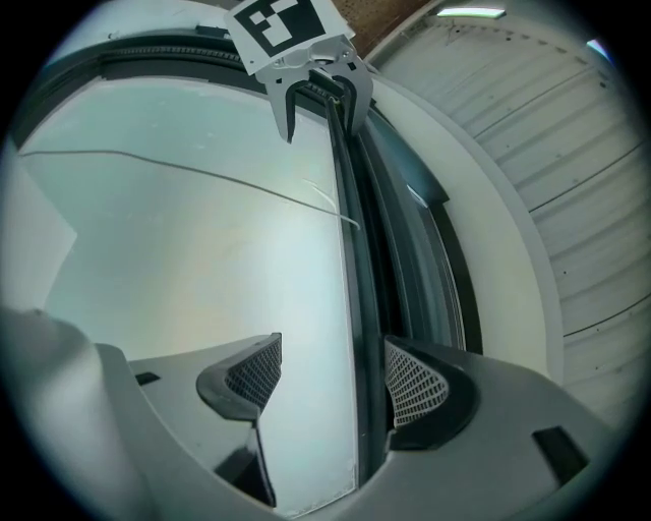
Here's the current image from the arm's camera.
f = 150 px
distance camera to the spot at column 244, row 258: 14.3 cm
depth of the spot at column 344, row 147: 18.5 cm
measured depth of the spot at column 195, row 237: 12.0 cm
